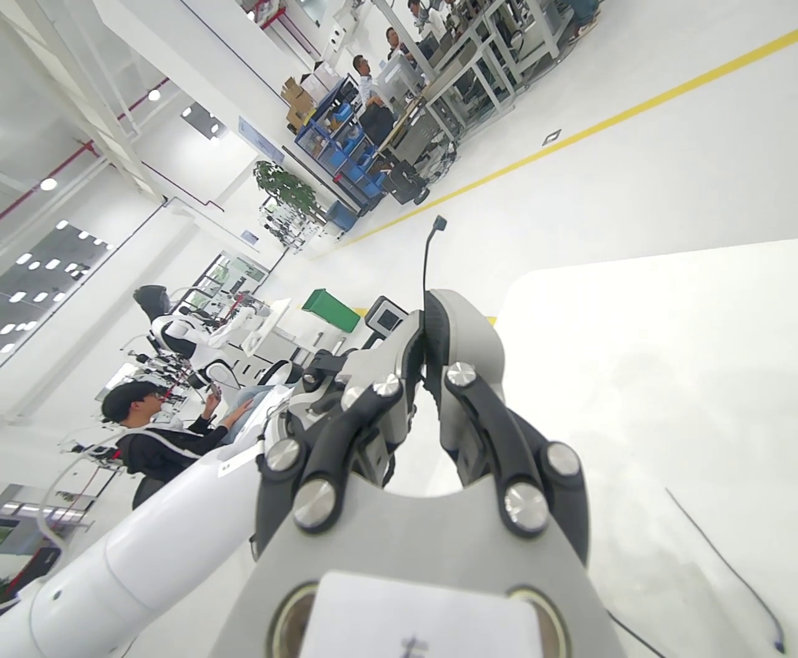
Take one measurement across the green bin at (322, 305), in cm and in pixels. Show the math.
Physical size ≈ 48.4 cm
Opposite edges: (309, 297), (357, 322)
Size in the image = sqrt((357 - 309)^2 + (322 - 297)^2) = 54 px
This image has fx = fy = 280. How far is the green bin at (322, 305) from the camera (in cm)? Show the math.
Depth = focal length * physical size / size in the image = 280 * 48.4 / 54 = 251.0 cm
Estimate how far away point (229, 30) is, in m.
3.85
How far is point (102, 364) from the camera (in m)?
4.66
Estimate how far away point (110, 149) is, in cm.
508.7
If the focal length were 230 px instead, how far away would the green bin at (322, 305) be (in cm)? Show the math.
Depth = focal length * physical size / size in the image = 230 * 48.4 / 54 = 206.1 cm
